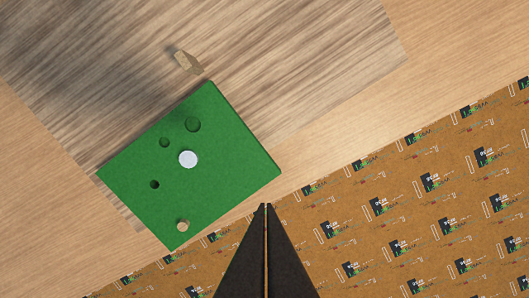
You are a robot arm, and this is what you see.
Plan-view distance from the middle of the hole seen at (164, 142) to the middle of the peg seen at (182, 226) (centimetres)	10.7
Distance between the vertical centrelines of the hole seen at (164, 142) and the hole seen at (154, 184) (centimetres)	5.5
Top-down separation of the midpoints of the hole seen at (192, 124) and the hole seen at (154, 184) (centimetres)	9.0
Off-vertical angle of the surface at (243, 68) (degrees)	90
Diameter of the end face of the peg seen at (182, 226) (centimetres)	1.3
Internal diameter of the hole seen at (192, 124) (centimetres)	1.9
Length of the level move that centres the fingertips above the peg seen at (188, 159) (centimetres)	8.9
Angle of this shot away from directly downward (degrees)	13
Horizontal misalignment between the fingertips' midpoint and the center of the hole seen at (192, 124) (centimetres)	8.8
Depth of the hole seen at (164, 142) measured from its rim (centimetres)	0.8
